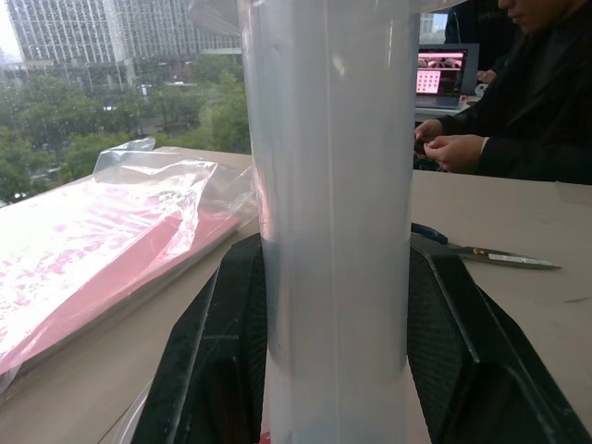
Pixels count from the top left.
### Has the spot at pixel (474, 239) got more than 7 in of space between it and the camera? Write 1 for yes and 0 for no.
1

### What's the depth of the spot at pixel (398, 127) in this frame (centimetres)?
7.2 cm.

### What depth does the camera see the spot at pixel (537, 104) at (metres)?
0.761 m.

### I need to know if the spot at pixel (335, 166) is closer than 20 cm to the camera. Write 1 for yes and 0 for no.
1

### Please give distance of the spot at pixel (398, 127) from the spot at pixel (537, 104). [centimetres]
87.6 cm.

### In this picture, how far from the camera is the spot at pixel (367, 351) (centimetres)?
8.2 cm.

